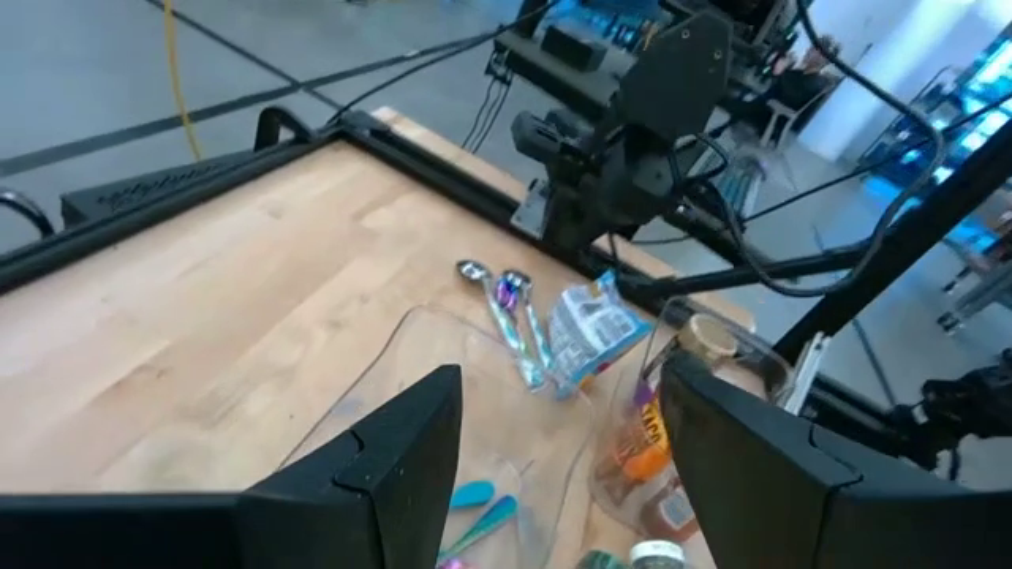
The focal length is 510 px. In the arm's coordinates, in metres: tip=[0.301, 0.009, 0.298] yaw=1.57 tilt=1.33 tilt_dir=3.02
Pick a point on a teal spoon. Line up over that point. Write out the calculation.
Teal spoon: pixel (500, 512)
Where the gripper would land: below the picture
Offset right in the picture ~ 0.117 m
Offset up in the picture ~ 0.154 m
Picture right, in the arm's axes = (cos(yaw), sin(yaw)) = (cos(1.57), sin(1.57)) = (0.001, 1.000)
Picture up, in the arm's axes = (-sin(yaw), cos(yaw)) = (-1.000, 0.001)
Move = offset right * picture right + offset up * picture up = 0.117 * (0.001, 1.000) + 0.154 * (-1.000, 0.001) = (-0.154, 0.117) m
Goal = tip + move = (0.301, 0.009) + (-0.154, 0.117) = (0.147, 0.126) m
Distance to move = sqrt((-0.154)**2 + 0.117**2) = 0.193 m
Lined up before moving (within 0.02 m)? 0.193 >= 0.02, so no
